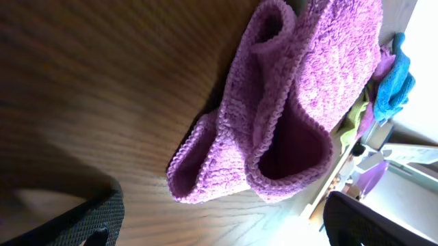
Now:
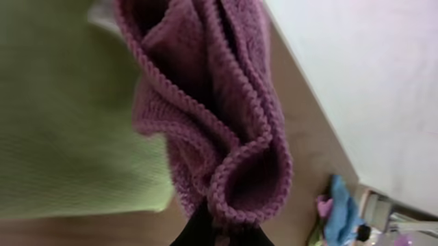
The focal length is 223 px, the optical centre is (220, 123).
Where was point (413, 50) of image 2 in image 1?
out of view
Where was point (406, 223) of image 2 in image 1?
[399, 145]
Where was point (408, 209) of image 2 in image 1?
[406, 134]
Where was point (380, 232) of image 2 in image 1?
[373, 150]
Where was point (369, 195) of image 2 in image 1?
hidden
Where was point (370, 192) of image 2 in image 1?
hidden
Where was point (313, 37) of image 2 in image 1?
out of view
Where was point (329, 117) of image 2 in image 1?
out of view
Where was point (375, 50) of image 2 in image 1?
out of view
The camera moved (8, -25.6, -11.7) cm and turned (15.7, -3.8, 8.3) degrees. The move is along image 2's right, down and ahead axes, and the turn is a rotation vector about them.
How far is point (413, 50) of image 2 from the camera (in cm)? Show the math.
In image 1: out of view, so can't triangulate
Depth by eye: about 28.1 cm
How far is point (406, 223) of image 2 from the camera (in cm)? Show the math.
In image 1: (399, 145)
Lens distortion: small
Corrected for the turn = (399, 145) rotated by (-15.7, 3.8, -8.3) degrees = (441, 182)
Disparity in y = 182 - 223 = -41 px
Pixels from centre = 182 - 123 = 59 px
Depth = (focal length * move down - pixels from centre * move ahead) / disparity = (223 * (-25.6) - 59 * (-11.7)) / (-41) = (-5708.8 - (-690.3)) / (-41) = -5018.5 / (-41) = 122.4 cm
